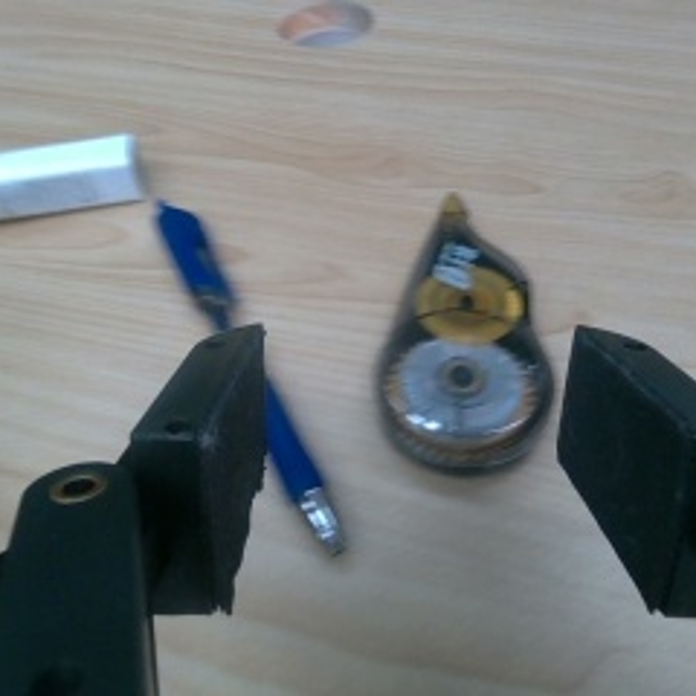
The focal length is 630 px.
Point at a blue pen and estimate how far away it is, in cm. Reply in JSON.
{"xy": [181, 227], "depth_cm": 22.2}
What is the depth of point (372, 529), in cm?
16.3
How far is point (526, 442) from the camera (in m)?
0.167
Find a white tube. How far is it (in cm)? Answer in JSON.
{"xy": [62, 178], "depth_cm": 23.2}
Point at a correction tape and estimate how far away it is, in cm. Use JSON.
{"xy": [468, 381], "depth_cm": 17.1}
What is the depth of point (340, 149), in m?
0.257
